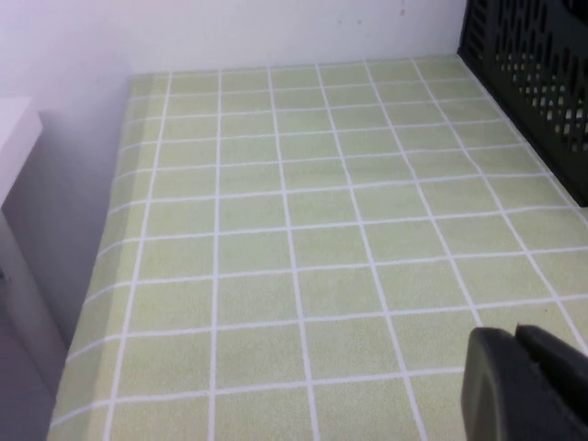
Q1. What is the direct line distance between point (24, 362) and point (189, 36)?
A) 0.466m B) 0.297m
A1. A

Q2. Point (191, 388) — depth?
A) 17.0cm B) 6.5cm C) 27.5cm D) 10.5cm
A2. C

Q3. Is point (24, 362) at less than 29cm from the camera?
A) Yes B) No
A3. B

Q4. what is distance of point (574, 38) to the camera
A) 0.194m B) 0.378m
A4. B

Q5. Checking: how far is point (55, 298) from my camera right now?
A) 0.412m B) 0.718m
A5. B

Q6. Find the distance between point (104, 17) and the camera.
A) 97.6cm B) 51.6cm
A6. B

